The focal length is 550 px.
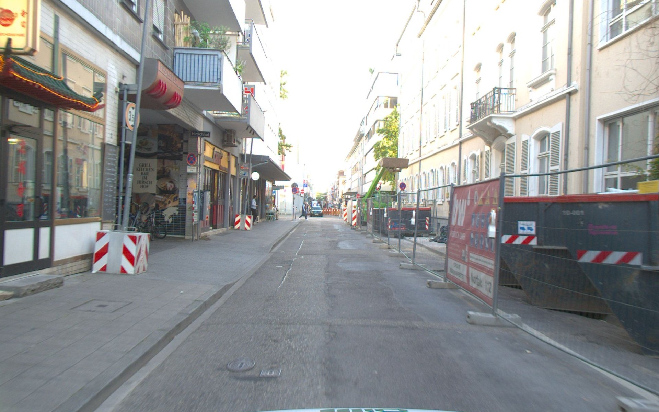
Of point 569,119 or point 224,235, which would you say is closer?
point 569,119

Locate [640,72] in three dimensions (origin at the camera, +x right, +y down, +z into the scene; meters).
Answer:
(7.18, -2.90, 12.99)

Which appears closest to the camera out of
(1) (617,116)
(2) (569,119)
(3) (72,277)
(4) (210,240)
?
(3) (72,277)

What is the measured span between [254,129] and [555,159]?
491 inches

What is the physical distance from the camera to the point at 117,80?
1182cm

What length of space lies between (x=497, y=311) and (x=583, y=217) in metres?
1.86

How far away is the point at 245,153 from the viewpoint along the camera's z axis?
1181 inches

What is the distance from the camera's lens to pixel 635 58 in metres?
13.3

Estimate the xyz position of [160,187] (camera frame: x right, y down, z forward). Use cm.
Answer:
(-634, -52, 2019)

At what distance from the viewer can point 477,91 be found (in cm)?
2709

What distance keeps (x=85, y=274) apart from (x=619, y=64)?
13.1 m

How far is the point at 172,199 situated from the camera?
66.5ft

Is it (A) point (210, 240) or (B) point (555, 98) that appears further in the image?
(A) point (210, 240)

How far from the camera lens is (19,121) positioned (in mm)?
9122

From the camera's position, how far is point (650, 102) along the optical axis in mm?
12683

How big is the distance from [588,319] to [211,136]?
48.4 ft

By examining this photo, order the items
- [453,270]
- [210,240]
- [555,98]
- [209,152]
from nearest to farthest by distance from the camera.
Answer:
[453,270] < [555,98] < [210,240] < [209,152]

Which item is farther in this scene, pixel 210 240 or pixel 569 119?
pixel 210 240

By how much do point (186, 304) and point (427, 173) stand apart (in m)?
31.3

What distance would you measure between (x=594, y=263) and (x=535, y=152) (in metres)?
14.4

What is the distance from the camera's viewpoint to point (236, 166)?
95.5ft

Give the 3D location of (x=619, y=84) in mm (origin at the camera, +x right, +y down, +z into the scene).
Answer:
(7168, -2841, 13945)

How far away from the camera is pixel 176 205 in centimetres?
2025
